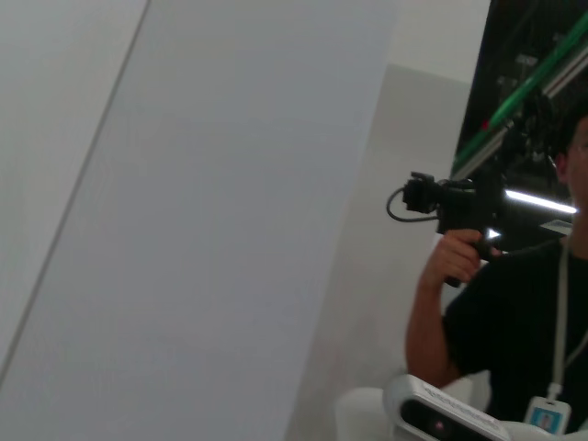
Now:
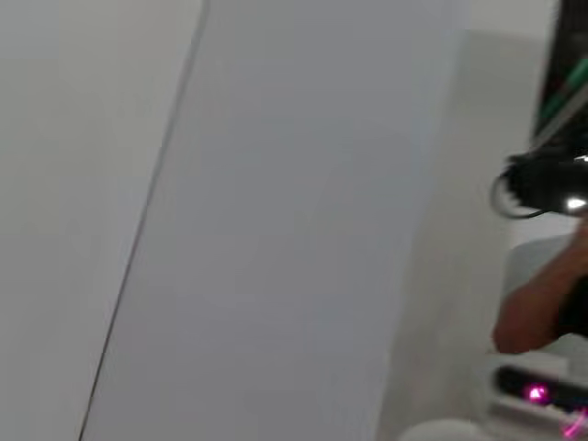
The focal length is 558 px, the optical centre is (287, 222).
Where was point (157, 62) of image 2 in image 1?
[80, 84]
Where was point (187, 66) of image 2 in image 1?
[112, 89]
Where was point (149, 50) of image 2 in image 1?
[72, 71]
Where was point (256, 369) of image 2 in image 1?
[166, 394]
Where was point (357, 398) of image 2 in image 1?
[265, 422]
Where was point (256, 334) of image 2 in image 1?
[168, 359]
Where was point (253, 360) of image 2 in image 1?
[162, 385]
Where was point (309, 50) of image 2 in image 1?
[234, 83]
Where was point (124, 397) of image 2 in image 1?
[26, 421]
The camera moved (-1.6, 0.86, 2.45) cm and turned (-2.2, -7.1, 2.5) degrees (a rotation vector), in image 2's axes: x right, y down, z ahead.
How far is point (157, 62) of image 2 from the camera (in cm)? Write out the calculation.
Match in image 1: (80, 84)
Lens distortion: small
With the camera's turn undone = (80, 84) rotated by (2.2, 7.1, -2.5) degrees = (148, 74)
Disparity in y = 74 − 62 = 12 px
Pixels from centre = 74 − 222 = -148 px
Depth = (focal length × move down − pixels from centre × move ahead) ÷ disparity = (558 × 0.86 − (-148) × 2.45) ÷ 12 = (479.88 − (-362.6)) ÷ 12 = 842.48 ÷ 12 = 70.2 cm
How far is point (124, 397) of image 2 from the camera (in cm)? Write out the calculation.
Match in image 1: (26, 421)
Lens distortion: small
With the camera's turn undone = (26, 421) rotated by (2.2, 7.1, -2.5) degrees = (116, 398)
Disparity in x = 116 − 124 = -8 px, too small to triangulate
Estimated depth ≈ 73.7 cm
